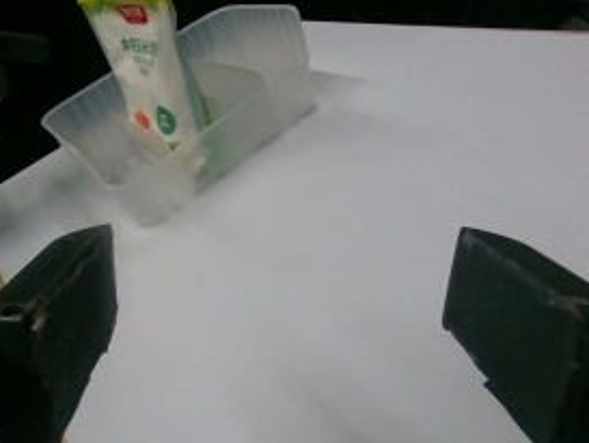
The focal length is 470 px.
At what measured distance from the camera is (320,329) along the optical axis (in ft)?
0.895

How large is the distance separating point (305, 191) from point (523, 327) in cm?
30.1

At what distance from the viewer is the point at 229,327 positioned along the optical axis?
0.954 ft

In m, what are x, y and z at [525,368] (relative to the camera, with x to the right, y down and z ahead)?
(0.036, 0.023, 0.077)

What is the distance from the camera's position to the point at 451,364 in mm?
238

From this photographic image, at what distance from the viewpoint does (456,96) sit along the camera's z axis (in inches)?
16.35

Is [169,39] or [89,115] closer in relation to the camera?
[169,39]

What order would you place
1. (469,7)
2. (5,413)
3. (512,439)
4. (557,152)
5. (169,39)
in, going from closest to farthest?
(5,413)
(512,439)
(557,152)
(169,39)
(469,7)

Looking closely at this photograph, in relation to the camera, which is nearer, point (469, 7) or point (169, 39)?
point (169, 39)

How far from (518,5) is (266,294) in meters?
1.567

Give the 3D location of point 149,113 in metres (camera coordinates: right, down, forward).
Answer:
(-0.130, -0.097, 0.412)

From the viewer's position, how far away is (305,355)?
0.262 meters

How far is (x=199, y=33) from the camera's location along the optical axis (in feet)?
1.636

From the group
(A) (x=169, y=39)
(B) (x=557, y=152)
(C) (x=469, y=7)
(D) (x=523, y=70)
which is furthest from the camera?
(C) (x=469, y=7)

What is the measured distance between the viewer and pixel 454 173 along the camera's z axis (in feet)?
1.125

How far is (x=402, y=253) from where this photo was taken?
11.80 inches

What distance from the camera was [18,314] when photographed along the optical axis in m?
0.060

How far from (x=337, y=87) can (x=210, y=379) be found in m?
0.332

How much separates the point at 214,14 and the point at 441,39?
0.774 ft

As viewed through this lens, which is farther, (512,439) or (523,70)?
(523,70)

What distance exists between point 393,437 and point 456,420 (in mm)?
29

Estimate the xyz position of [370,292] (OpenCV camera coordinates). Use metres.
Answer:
(0.043, 0.042, 0.283)

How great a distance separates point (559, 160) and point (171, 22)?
11.43 inches
